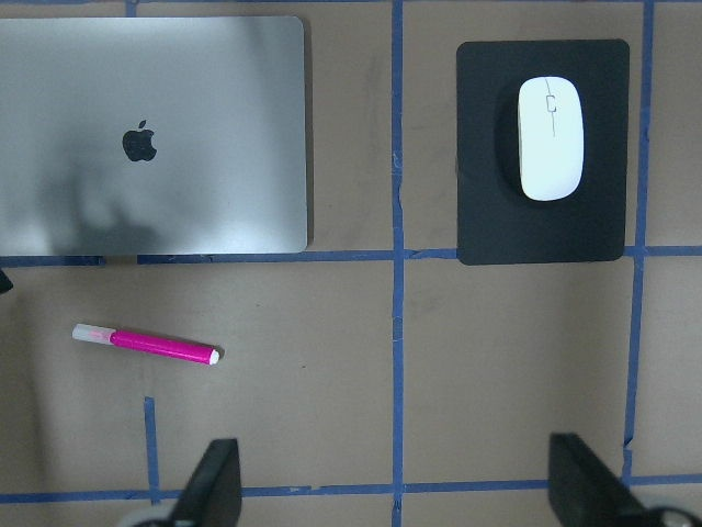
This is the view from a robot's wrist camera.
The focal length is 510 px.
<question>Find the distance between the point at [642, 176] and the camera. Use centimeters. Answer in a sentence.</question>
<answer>Measured from the camera, the point at [642, 176] is 49.2 centimeters away.</answer>
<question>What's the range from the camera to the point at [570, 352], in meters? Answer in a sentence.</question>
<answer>The depth of the point at [570, 352] is 0.510 meters.</answer>
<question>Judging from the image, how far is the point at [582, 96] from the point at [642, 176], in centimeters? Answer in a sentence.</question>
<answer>The point at [582, 96] and the point at [642, 176] sit about 9.7 centimeters from each other.</answer>
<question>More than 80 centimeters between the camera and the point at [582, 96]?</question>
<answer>no</answer>
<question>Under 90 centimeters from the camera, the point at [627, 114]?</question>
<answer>yes</answer>
